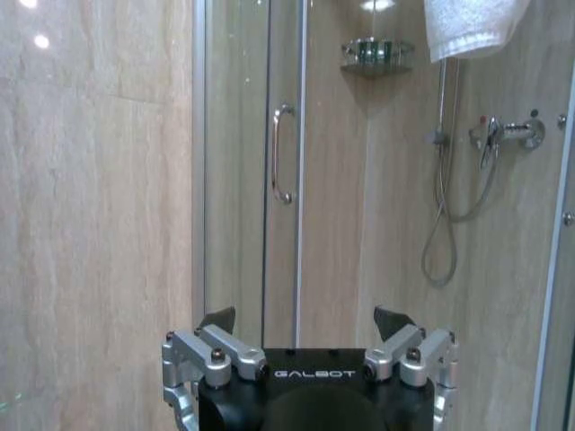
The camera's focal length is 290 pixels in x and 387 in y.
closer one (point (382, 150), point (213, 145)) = point (213, 145)
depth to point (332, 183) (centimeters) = 131.6
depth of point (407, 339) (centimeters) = 14.7
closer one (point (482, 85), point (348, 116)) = point (482, 85)
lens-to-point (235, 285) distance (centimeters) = 103.5
